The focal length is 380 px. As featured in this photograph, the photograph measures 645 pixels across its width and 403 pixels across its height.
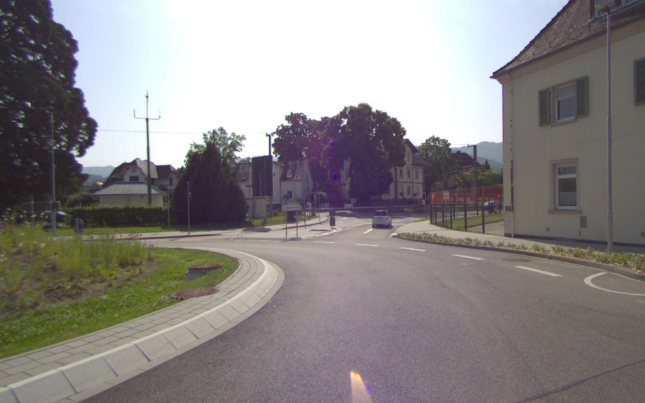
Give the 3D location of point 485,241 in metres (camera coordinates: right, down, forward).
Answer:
(6.53, 1.55, 14.79)

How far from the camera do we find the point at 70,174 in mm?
33928

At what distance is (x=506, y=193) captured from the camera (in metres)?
20.4

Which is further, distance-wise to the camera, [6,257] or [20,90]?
[20,90]

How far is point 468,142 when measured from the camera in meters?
62.0

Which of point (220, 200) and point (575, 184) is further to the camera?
point (220, 200)

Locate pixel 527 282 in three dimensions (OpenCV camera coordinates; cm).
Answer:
(406, 155, 728)

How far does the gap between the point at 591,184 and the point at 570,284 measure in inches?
455

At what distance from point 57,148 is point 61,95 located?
4.15 meters

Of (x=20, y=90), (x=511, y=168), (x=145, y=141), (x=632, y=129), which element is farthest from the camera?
(x=145, y=141)

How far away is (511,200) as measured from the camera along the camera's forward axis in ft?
65.7

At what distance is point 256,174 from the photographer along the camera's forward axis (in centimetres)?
4040

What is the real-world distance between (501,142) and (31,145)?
35397mm

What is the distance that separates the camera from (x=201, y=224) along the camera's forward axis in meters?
32.3

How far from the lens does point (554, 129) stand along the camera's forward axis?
17.7 meters

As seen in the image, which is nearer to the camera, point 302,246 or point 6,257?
point 6,257

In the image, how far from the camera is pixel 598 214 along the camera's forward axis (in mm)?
15878

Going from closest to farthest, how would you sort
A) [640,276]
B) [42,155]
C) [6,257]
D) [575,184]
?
[6,257]
[640,276]
[575,184]
[42,155]

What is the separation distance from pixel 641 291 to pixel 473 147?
5912 centimetres

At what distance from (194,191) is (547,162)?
2853 centimetres

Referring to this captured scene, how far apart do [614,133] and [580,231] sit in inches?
168

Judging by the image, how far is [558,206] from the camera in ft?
57.4

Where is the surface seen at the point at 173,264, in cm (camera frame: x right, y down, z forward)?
(-381, 156, 983)
